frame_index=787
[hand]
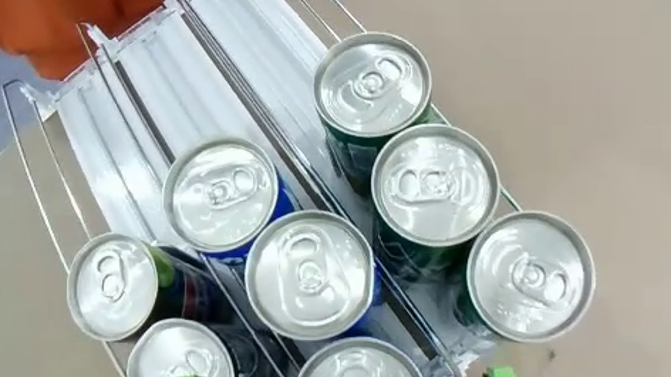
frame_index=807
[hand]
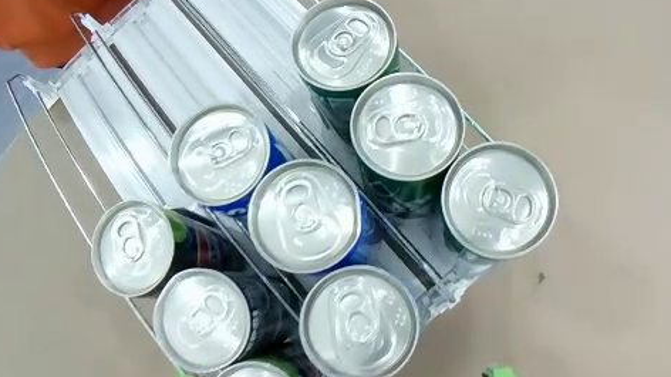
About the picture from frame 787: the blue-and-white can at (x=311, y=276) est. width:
51 mm
